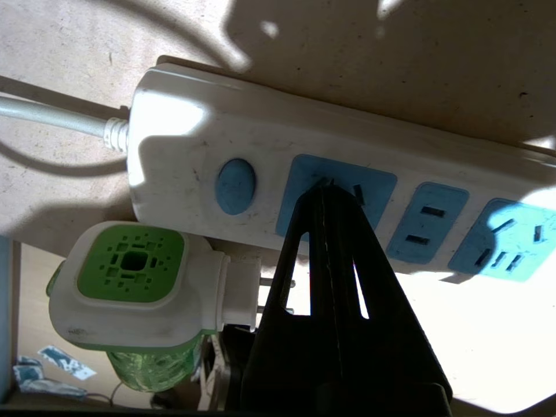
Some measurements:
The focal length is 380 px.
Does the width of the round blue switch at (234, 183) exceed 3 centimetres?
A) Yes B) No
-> B)
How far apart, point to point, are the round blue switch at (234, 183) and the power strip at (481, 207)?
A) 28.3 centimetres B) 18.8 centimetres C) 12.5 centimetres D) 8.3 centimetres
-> D)
